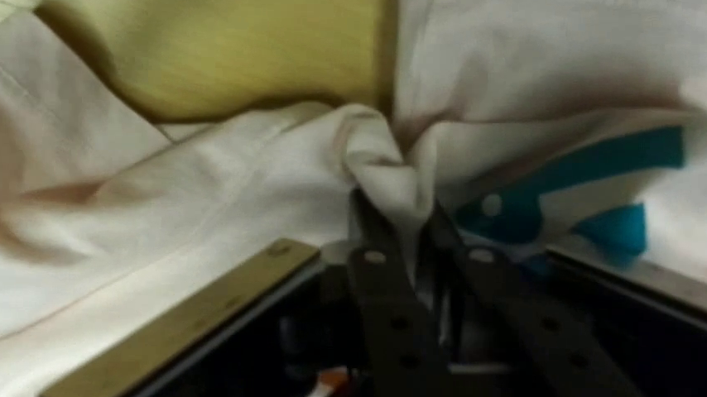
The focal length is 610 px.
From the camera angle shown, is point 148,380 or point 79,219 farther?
point 79,219

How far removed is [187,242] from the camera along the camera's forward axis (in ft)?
0.55

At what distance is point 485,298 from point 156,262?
96 mm

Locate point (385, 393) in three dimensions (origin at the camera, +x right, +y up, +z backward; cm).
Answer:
(0.4, -2.6, -8.2)

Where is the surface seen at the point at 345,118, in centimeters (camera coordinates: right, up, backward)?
(-0.2, 2.2, -16.6)

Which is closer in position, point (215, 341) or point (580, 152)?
point (215, 341)

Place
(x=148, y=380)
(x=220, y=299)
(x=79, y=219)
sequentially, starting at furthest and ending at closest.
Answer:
(x=79, y=219), (x=220, y=299), (x=148, y=380)

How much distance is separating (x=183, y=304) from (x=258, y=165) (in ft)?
0.21

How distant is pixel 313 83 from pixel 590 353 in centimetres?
10.7

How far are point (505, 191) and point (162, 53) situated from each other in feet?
0.33

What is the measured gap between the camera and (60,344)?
0.553 ft

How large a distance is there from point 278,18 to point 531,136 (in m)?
0.08

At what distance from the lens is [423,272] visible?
0.14 m

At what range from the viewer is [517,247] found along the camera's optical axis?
0.538 ft

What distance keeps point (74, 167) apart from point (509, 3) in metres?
0.12

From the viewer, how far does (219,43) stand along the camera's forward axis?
0.17 m

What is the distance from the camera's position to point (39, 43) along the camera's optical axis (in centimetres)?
15.5

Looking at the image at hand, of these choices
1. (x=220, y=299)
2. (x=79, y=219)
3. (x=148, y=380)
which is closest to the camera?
(x=148, y=380)

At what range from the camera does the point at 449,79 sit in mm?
167

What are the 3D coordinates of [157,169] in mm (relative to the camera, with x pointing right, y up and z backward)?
(-54, 8, -164)

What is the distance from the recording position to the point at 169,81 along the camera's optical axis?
170 mm

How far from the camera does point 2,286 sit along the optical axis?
0.16 meters

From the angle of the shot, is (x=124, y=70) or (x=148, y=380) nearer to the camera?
(x=148, y=380)
